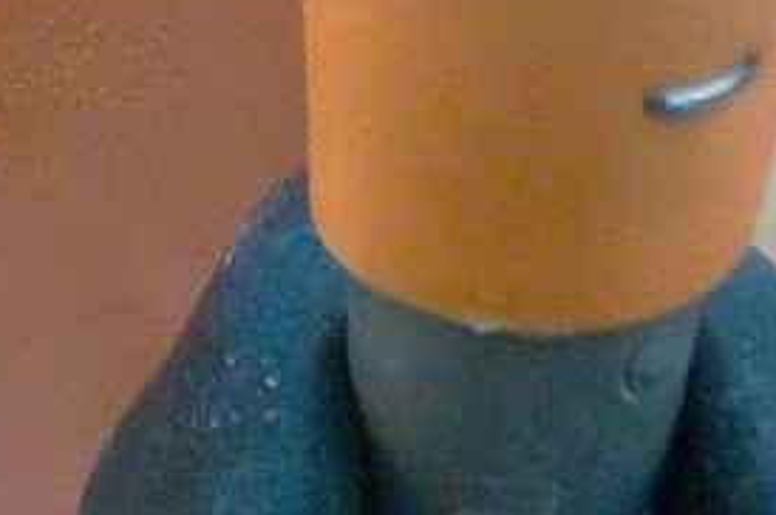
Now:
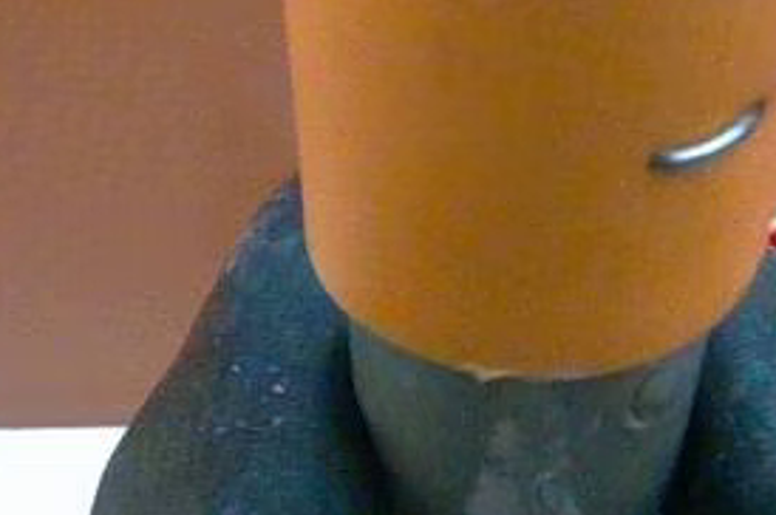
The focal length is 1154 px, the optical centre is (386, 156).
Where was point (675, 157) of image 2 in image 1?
moved
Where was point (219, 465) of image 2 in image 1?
on the gripper
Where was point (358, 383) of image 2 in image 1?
on the gripper
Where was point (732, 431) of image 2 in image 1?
on the gripper
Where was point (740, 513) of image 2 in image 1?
on the gripper
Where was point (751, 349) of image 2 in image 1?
on the gripper
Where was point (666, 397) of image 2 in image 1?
on the gripper
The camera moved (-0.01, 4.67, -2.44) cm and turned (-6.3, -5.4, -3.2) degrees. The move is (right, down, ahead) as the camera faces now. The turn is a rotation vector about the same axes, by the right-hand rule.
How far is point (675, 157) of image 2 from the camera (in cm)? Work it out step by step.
In image 1: it moved, so can't triangulate
Estimated depth ≈ 5.8 cm
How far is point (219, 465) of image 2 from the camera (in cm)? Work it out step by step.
In image 1: it moves with the camera, so can't triangulate
Estimated depth ≈ 6.0 cm
